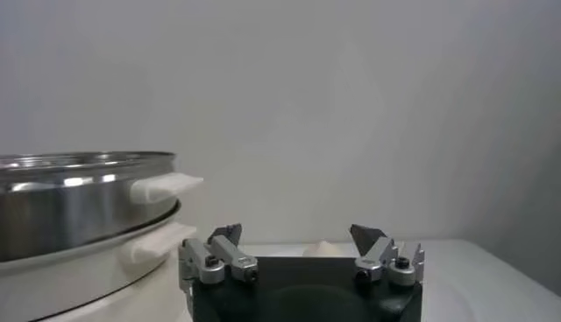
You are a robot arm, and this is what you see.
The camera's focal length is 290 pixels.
* **Euclidean distance the surface at (223, 273) to the surface at (131, 86):** 613 mm.
* **viewer distance to the surface at (196, 52):** 612 mm.
* **the surface at (223, 273) camera distance:** 144 mm.
* **the surface at (473, 239) distance from viewpoint:** 626 mm.
* **3D dist the surface at (473, 239) to the surface at (540, 34):** 436 mm.
